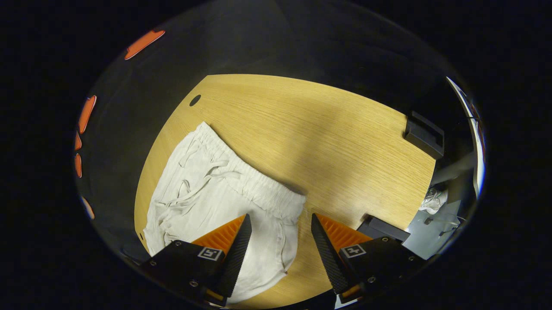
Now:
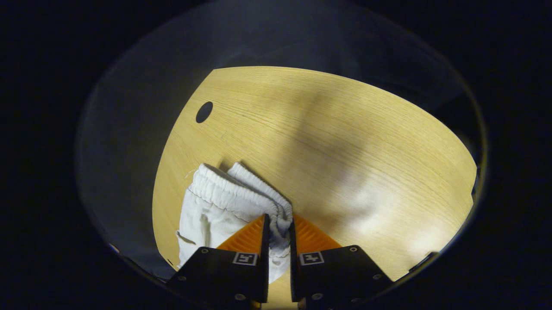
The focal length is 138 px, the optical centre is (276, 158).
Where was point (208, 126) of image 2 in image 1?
[198, 108]
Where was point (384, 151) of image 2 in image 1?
[282, 105]
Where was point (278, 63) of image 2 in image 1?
[256, 73]
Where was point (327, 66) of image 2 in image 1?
[296, 76]
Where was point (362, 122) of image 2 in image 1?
[274, 94]
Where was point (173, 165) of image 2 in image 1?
[168, 134]
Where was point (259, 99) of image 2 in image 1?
[228, 91]
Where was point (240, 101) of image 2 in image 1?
[218, 92]
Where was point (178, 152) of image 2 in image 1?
[173, 126]
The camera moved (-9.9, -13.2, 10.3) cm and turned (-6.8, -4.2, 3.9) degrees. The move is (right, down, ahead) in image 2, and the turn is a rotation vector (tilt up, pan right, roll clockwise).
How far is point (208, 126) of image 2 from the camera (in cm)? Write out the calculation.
Same point in image 1: (198, 108)
Lens distortion: too large to triangulate
Depth ~ 24.1 cm
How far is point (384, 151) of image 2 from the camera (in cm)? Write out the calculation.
Same point in image 1: (282, 105)
Lens distortion: too large to triangulate
Depth ~ 11.9 cm
